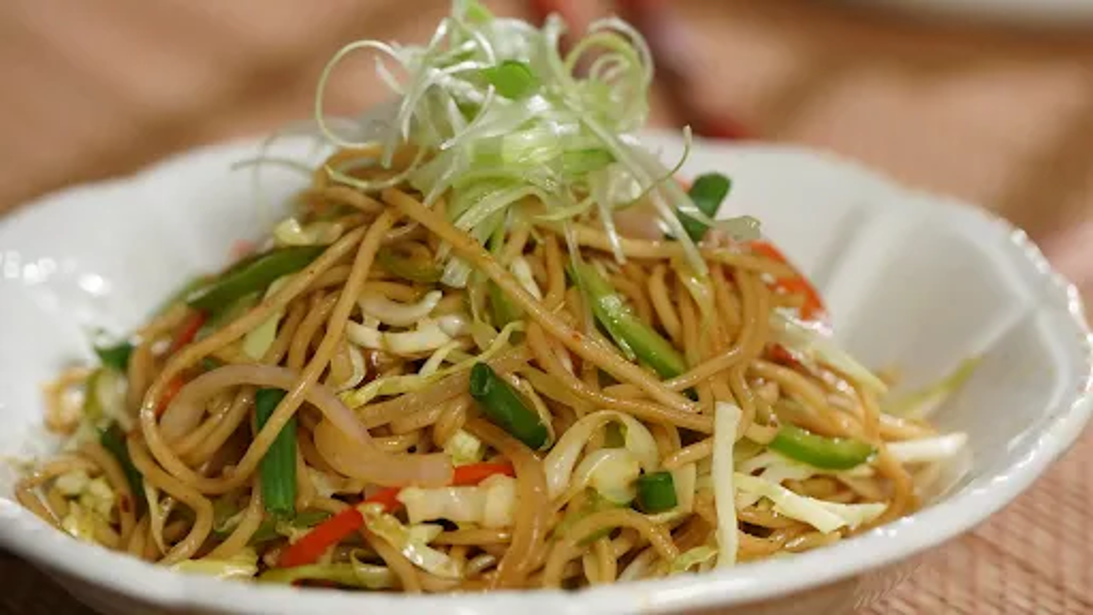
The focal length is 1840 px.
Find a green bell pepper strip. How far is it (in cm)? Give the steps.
Position in the image: (252, 276)
Endpoints: (188, 304), (323, 246)
Size in pixels = sqrt((323 - 188)**2 + (304 - 246)**2) = 147 px
Physical size ~ 2.9 cm
Distance from the camera = focal length * physical size / size in pixels = 1840 * 2.9 / 147 = 36.3 cm
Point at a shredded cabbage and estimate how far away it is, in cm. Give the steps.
Position in the image: (425, 379)
Endpoints: (346, 402), (521, 329)
Size in pixels = sqrt((521 - 346)**2 + (402 - 329)**2) = 190 px
Physical size ~ 3.4 cm
Distance from the camera = focal length * physical size / size in pixels = 1840 * 3.4 / 190 = 32.9 cm
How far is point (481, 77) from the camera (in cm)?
35.1
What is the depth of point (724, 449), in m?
0.33
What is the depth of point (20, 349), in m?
0.38
